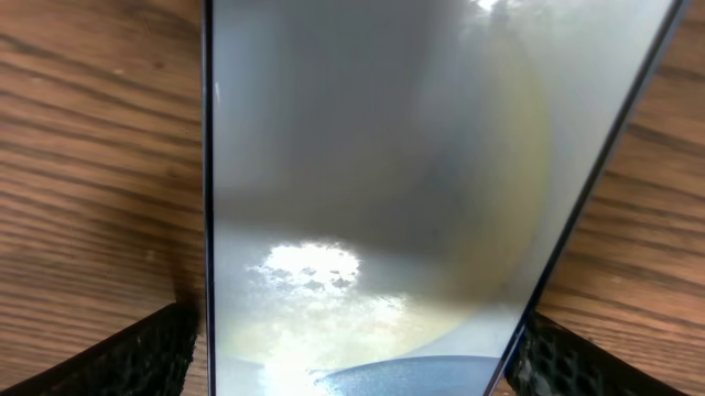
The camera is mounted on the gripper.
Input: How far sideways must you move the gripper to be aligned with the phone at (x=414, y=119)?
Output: Right: 13mm.
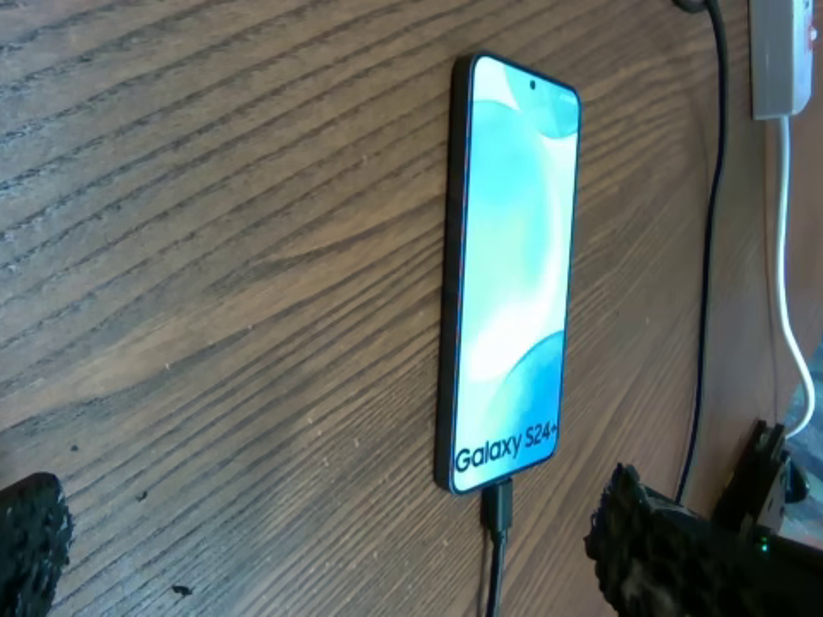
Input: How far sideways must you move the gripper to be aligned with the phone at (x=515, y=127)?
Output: Right: 64mm.
